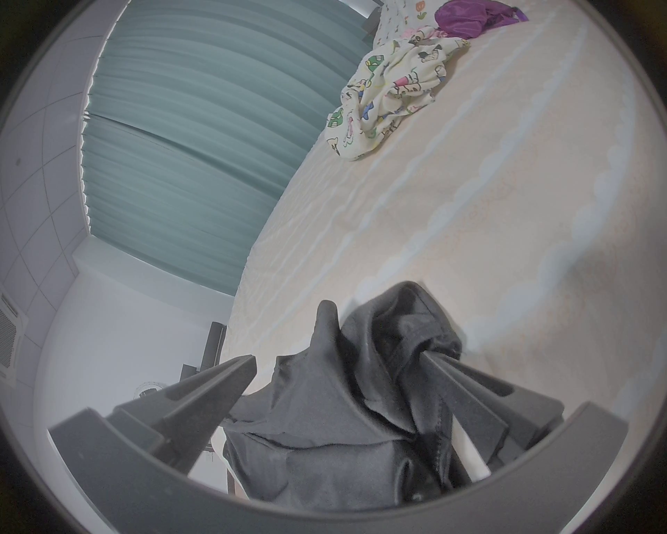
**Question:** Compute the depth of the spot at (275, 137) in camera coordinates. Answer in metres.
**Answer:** around 1.172 metres

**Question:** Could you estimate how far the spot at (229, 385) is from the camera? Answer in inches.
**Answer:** around 2.5 inches

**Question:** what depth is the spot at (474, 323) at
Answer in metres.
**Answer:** around 0.080 metres

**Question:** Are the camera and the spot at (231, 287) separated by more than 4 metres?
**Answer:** no

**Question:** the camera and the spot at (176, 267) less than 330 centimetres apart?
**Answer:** yes

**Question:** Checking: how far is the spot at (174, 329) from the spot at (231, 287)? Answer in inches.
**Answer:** around 36.5 inches

